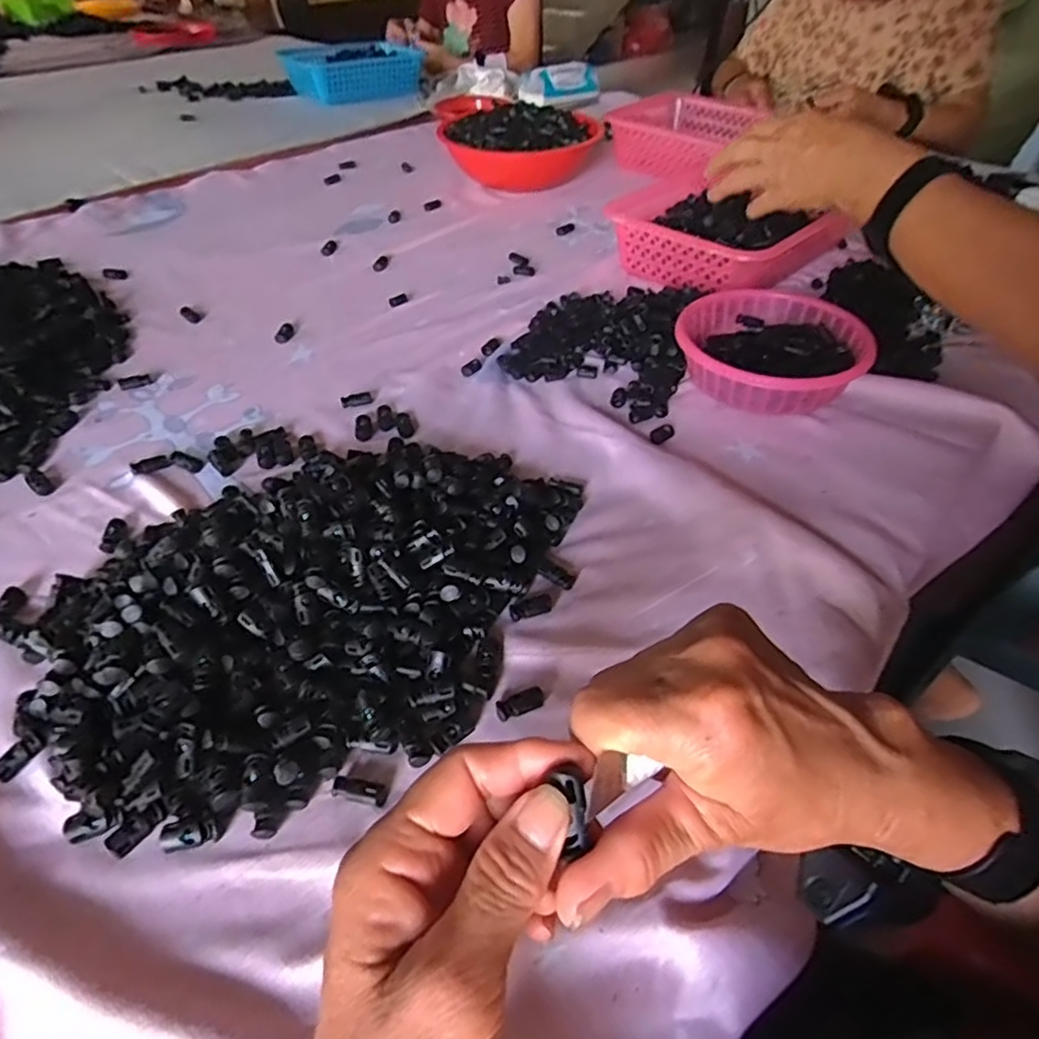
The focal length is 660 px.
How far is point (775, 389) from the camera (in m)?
0.594
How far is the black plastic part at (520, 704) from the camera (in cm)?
38.1
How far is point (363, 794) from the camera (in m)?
0.341
